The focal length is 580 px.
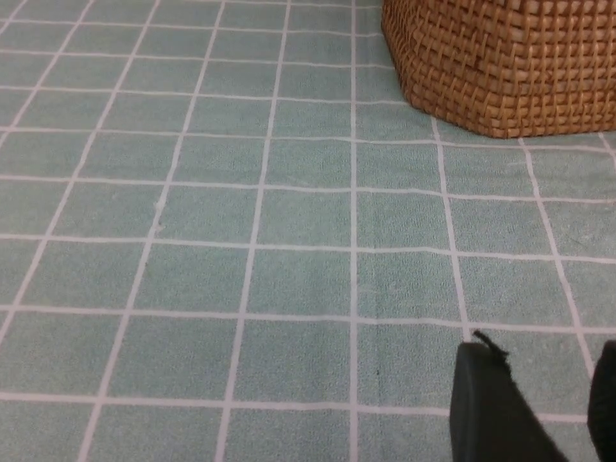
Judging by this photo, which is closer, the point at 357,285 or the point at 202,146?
the point at 357,285

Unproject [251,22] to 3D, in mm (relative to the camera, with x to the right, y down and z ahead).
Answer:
(-41, -152, 427)

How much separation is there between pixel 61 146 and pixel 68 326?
0.415ft

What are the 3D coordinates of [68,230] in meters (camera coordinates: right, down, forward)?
(-0.117, 0.000, 0.287)

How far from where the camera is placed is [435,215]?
29.1 cm

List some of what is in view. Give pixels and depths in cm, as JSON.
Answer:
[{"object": "wicker basket", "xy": [547, 65], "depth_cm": 30.0}]

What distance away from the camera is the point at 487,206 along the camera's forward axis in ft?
0.969

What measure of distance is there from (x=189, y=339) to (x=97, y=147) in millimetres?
144

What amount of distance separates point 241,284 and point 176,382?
0.175ft

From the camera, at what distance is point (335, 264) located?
270 millimetres

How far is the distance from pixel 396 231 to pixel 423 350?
6.7 cm

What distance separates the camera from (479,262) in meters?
0.270

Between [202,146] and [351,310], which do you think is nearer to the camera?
[351,310]

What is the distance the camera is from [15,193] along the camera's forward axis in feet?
1.002

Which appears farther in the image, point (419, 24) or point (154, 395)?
point (419, 24)

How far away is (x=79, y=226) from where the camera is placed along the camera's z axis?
288 mm

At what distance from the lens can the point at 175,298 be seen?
0.258 metres

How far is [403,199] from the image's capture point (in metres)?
0.300
